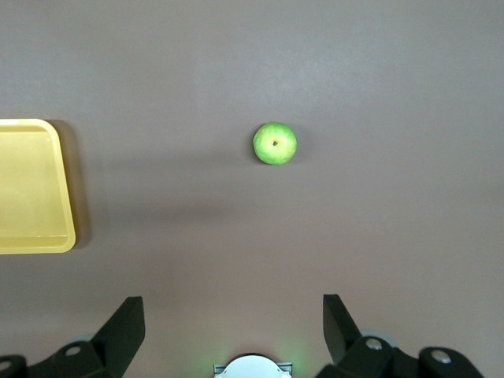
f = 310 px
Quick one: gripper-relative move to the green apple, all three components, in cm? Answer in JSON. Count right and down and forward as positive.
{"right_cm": 5.2, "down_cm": -10.0, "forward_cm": 37.5}

